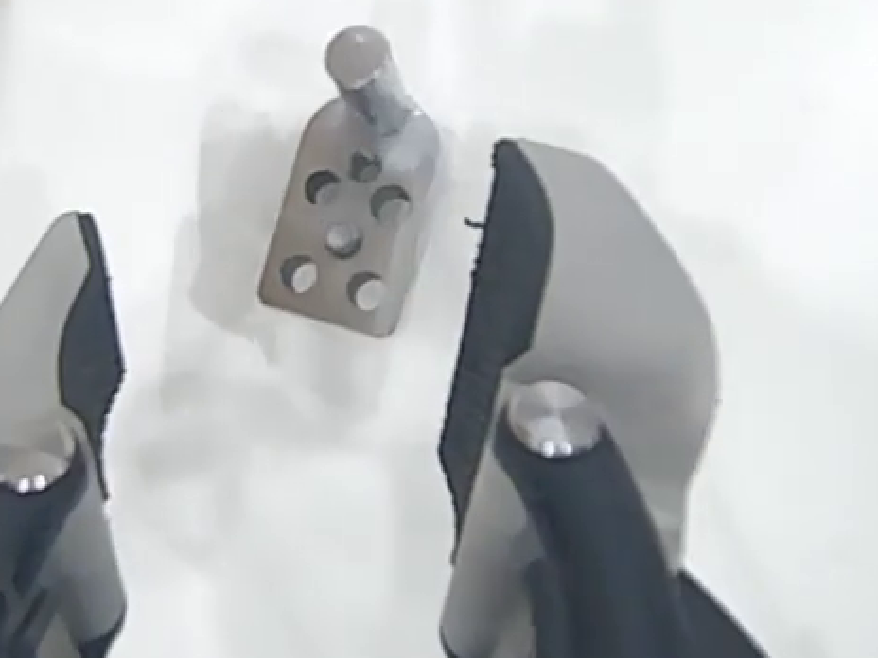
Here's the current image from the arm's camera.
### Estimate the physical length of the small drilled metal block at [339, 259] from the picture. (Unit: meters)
0.042 meters

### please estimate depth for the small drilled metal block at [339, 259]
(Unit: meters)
0.150 meters

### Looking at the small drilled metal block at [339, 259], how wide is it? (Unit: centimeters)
2.4 centimeters

